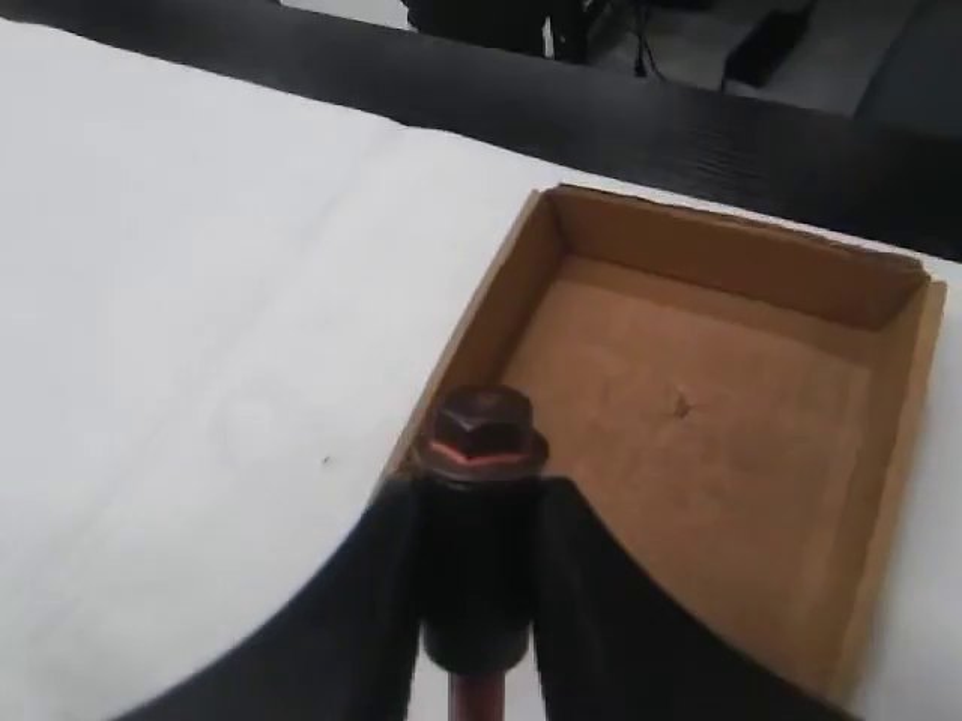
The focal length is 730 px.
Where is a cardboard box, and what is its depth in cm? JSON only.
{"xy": [723, 371], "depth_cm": 29.6}
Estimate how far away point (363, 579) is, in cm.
8.4
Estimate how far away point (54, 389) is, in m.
0.360
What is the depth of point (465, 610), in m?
0.108
